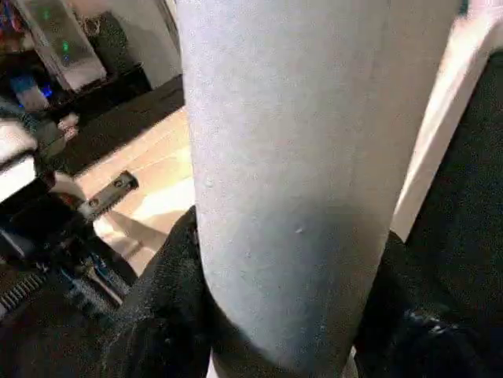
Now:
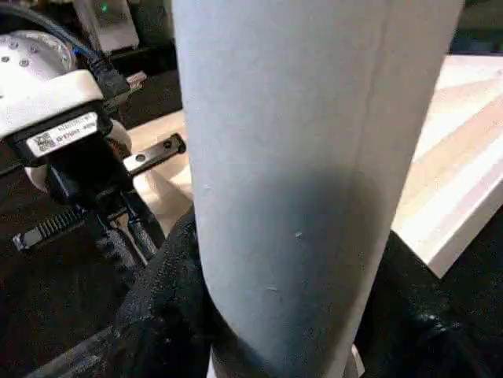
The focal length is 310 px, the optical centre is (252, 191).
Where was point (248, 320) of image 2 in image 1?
moved
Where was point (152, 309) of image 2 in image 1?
on the gripper
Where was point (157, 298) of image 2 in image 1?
on the gripper
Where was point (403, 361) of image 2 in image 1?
on the gripper
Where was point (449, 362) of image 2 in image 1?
on the gripper
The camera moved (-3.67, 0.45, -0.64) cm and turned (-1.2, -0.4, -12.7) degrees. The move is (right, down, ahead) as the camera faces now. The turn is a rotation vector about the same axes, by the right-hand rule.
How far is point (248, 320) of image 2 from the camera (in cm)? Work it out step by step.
Same point in image 1: it moved, so can't triangulate
Depth by eye ≈ 6.7 cm
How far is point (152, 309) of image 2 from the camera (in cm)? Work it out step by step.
Same point in image 1: it moves with the camera, so can't triangulate
Depth by eye ≈ 6.1 cm
